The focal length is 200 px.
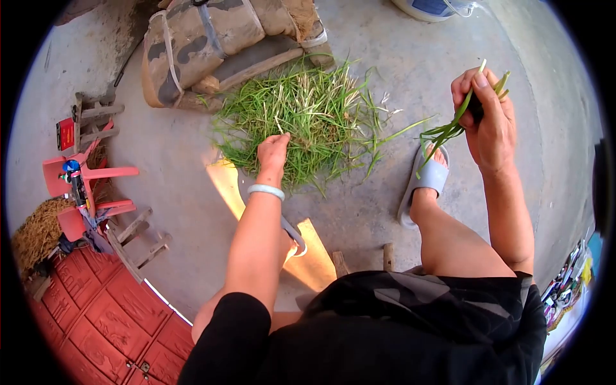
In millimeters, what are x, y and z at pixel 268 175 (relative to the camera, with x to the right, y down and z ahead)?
(-73, -24, 385)

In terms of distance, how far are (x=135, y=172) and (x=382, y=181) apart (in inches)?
45.88

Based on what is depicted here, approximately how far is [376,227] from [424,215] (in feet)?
0.770

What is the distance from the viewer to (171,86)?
301mm

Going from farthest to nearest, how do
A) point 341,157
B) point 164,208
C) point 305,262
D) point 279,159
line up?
point 164,208 → point 305,262 → point 341,157 → point 279,159

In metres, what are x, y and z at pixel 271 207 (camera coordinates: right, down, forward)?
(-0.061, 0.034, 0.347)

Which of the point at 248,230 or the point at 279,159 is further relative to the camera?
the point at 279,159

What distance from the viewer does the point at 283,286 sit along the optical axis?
32.58 inches

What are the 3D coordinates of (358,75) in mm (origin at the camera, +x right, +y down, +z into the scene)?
(133, -287, 433)

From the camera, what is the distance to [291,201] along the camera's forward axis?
2.063 feet

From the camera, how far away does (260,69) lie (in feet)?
1.314

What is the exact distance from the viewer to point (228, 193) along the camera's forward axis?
26.54 inches

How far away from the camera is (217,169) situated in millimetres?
644

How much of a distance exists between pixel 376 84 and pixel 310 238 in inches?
20.75

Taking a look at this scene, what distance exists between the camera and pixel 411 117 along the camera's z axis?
0.441 meters

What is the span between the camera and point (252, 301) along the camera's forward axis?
0.232m

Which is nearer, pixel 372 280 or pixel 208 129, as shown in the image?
pixel 372 280

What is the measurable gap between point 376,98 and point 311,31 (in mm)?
243

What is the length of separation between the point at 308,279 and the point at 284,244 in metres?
0.260

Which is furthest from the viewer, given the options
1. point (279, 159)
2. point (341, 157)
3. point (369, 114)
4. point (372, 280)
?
point (341, 157)

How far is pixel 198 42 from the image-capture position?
25.8 centimetres

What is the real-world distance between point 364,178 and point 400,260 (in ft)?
1.143

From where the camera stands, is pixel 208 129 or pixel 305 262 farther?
pixel 305 262
